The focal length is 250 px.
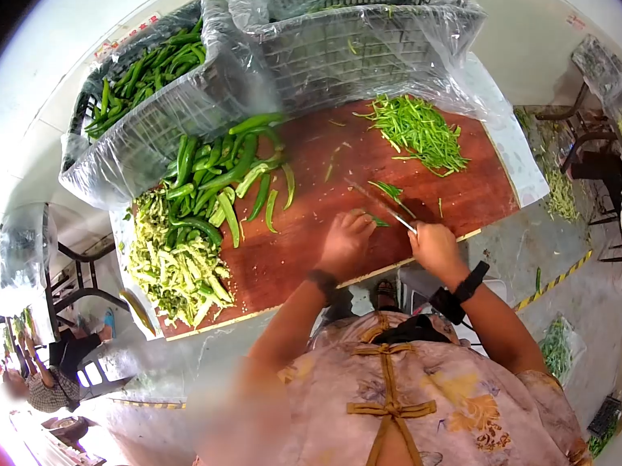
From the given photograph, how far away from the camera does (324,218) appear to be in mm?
526

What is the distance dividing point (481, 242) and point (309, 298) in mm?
1189

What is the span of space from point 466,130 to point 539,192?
0.282 m

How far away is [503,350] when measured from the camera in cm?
23.5

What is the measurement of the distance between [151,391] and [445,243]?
1.807m

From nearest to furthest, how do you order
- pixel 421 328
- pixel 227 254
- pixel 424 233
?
pixel 421 328, pixel 424 233, pixel 227 254

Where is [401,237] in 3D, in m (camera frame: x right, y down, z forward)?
(0.193, 0.009, 0.507)

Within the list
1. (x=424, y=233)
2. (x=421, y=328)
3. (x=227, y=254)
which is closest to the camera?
(x=421, y=328)

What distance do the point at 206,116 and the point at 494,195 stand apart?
683 millimetres

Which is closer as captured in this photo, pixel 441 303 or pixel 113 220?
pixel 441 303

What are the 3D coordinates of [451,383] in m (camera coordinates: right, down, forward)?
(0.132, 0.143, 0.177)

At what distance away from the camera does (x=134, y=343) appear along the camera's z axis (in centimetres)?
120.5

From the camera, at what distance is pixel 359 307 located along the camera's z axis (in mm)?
1159

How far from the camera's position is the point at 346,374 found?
0.232 meters

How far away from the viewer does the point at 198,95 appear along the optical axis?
354 mm

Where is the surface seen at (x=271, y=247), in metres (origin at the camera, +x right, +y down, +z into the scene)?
(-0.084, 0.030, 0.526)

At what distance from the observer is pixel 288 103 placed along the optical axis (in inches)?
19.86

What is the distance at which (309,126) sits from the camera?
55.8cm

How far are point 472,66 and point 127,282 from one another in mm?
1214

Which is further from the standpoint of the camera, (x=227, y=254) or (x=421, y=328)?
(x=227, y=254)

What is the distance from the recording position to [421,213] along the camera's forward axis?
50.1cm

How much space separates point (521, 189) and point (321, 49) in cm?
61.0

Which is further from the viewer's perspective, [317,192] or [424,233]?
[317,192]
